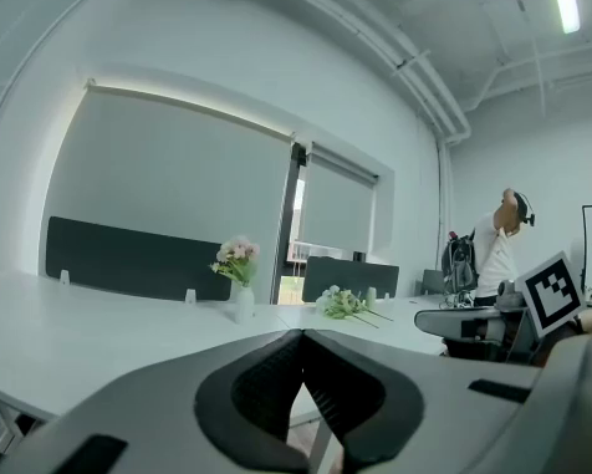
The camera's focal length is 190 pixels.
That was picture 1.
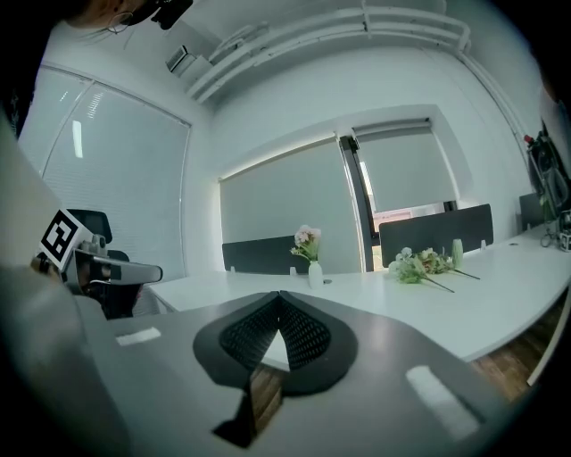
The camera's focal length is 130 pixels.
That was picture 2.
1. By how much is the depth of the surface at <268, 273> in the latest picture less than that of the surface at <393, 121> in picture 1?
54.2 centimeters
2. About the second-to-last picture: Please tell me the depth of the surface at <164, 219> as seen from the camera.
About 75.7 centimeters
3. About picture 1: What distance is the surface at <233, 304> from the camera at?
About 74.6 centimeters
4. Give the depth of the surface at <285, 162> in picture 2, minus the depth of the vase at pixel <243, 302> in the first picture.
46.2 centimeters
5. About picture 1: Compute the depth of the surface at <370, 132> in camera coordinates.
About 122.8 centimeters
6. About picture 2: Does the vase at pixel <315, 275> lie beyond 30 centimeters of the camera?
Yes
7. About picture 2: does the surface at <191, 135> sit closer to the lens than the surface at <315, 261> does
No
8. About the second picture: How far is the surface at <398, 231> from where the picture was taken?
About 54.6 centimeters
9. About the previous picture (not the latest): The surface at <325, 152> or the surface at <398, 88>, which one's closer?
The surface at <325, 152>
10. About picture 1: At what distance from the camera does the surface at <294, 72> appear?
About 92.5 centimeters
